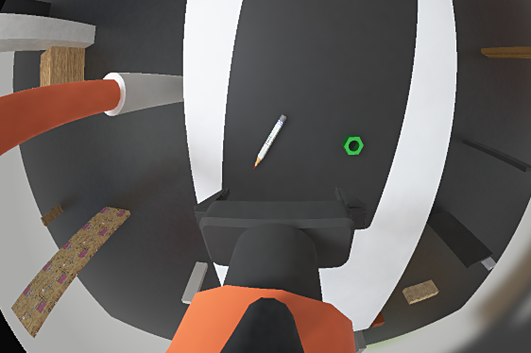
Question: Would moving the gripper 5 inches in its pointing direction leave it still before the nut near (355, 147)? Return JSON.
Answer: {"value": true}

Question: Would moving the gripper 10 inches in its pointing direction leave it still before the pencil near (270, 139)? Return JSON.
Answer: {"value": false}

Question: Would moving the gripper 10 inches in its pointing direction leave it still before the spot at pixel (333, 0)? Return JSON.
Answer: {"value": false}

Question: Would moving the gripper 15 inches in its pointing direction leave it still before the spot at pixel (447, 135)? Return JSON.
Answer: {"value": false}

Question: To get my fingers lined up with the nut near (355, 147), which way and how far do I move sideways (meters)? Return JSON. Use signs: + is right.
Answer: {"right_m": 0.126}

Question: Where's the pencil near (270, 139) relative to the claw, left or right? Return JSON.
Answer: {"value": "left"}

